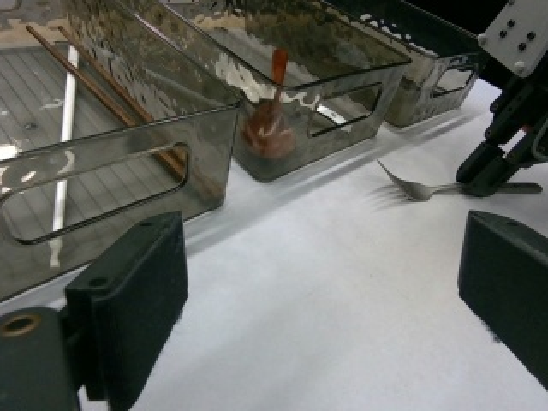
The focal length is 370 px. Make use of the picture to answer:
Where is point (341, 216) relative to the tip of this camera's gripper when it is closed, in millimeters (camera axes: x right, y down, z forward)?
(33, 0, 151)

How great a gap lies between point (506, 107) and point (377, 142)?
10.9 centimetres

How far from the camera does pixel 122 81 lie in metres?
0.302

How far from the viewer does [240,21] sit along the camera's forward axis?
0.467 m

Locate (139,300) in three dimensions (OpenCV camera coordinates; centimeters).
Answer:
(-2.6, 1.8, 7.3)

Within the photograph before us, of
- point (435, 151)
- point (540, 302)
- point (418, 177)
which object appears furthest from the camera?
point (435, 151)

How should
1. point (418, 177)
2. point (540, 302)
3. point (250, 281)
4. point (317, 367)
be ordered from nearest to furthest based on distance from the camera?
point (540, 302) → point (317, 367) → point (250, 281) → point (418, 177)

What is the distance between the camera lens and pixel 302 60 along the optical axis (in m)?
0.405

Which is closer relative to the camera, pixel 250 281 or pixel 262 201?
pixel 250 281

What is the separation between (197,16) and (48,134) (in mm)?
260

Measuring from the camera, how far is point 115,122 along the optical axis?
11.38 inches

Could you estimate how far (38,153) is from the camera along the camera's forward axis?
0.142m

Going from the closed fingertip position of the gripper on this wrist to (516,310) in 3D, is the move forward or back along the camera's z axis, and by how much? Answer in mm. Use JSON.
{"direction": "back", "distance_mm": 35}

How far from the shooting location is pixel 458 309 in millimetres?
222

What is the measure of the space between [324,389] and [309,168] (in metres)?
0.169

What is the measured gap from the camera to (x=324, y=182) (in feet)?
0.947

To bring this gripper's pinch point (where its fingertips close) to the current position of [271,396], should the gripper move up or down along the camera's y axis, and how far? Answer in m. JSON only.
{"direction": "down", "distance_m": 0.079}

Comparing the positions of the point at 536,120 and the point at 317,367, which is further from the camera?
the point at 536,120

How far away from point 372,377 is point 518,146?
0.693ft

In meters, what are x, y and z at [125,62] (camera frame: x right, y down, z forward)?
(-0.112, -0.109, 0.288)

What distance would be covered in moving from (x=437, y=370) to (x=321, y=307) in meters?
0.069

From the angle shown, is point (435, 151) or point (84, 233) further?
point (435, 151)

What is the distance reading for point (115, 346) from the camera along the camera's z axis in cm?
6.6

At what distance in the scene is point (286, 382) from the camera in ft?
0.567

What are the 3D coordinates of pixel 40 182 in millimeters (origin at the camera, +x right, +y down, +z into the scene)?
(-92, -9, 150)

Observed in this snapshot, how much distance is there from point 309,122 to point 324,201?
5.8 cm

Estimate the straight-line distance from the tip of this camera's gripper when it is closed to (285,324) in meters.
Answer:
0.099
